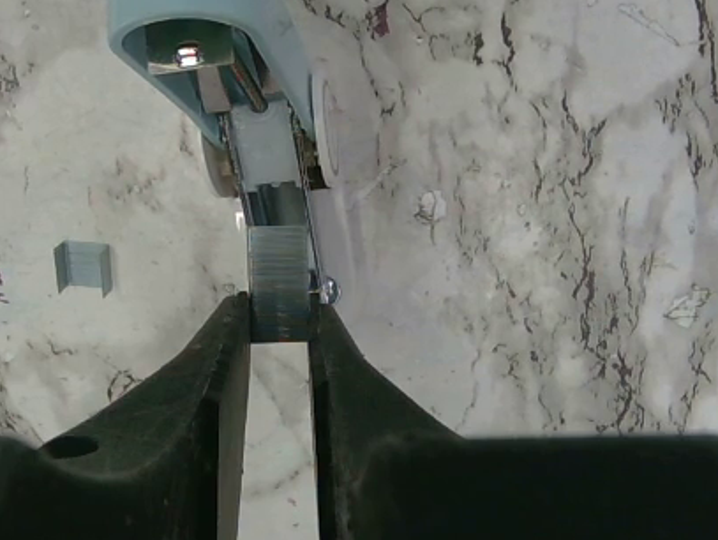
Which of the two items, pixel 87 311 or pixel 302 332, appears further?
pixel 87 311

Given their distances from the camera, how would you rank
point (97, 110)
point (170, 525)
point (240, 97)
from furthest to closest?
point (97, 110), point (240, 97), point (170, 525)

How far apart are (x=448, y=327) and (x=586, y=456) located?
150 mm

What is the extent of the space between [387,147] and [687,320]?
8.8 cm

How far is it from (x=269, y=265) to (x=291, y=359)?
0.169ft

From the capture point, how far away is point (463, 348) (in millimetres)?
187

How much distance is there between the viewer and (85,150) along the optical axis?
0.551ft

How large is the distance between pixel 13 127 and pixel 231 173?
6.4cm

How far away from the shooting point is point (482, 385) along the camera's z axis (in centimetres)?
19.1

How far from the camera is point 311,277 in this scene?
0.489ft

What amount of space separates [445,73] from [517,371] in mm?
82

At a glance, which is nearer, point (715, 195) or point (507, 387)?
point (715, 195)

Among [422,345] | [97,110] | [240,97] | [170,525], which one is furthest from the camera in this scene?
[422,345]

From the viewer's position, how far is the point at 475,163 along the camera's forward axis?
16.5 centimetres

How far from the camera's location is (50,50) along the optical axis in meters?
0.158

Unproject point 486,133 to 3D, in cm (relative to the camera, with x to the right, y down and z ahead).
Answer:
(2.9, -3.2, 16.2)

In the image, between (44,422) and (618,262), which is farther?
(44,422)

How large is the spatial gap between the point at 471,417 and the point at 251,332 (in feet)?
0.254

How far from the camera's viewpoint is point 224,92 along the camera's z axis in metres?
0.131

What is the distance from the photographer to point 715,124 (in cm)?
15.9

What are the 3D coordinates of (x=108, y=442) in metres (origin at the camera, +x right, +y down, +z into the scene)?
(-0.028, 0.019, 0.075)

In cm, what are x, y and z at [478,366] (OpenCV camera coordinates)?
(3.2, 2.5, 18.9)

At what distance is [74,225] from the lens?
0.579 ft
